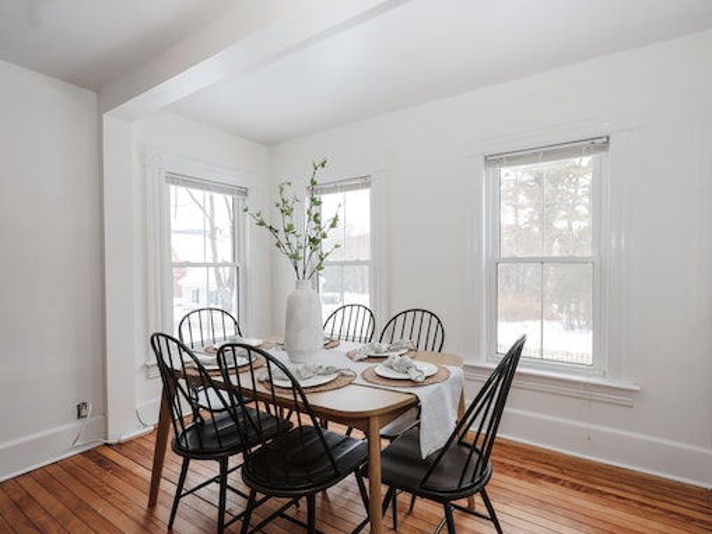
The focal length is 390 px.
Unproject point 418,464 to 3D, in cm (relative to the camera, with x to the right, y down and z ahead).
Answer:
(26, 81, 157)

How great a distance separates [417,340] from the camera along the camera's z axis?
3084 millimetres

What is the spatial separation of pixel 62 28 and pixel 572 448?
3.89 metres

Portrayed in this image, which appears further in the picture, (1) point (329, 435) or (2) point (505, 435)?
(2) point (505, 435)

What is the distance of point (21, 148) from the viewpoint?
272cm

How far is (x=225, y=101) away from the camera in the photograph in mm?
3184

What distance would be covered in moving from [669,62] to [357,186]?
2.35 meters

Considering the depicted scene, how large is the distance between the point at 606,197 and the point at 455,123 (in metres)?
1.21

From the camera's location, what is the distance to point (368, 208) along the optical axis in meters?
3.54

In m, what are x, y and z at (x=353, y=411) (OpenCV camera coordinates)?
(0.00, 0.53, 1.43)

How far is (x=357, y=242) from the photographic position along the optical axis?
3.64 m

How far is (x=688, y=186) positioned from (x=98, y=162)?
386 centimetres

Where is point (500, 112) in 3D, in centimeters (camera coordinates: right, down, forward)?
(104, -111, 273)

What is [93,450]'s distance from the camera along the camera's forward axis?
2.90 m

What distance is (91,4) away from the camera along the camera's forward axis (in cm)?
207

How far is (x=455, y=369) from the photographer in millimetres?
1908

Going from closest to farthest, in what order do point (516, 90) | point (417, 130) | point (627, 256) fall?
1. point (627, 256)
2. point (516, 90)
3. point (417, 130)

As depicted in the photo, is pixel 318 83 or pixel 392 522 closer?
pixel 392 522

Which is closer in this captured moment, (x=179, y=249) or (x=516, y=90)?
(x=516, y=90)

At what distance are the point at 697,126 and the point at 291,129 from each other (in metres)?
3.08

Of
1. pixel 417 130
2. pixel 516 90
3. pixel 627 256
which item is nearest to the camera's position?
pixel 627 256

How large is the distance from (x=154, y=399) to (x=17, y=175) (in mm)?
1834

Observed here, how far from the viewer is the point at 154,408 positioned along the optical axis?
130 inches
